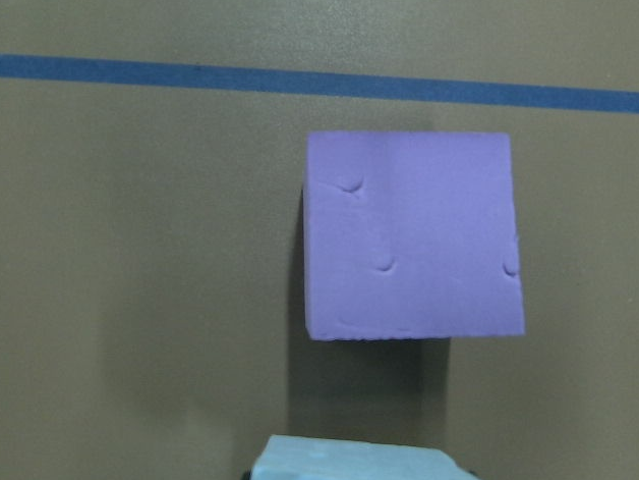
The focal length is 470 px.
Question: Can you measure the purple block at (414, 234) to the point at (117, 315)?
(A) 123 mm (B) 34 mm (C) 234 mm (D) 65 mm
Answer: A

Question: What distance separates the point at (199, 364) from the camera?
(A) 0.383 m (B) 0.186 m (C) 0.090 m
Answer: B

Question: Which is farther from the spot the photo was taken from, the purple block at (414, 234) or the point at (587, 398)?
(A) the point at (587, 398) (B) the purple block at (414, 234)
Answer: A

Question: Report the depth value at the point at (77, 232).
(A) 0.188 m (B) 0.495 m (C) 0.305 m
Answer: A

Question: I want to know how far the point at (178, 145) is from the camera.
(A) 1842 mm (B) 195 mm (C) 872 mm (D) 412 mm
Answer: B

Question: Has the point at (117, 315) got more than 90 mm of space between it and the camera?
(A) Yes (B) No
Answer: A

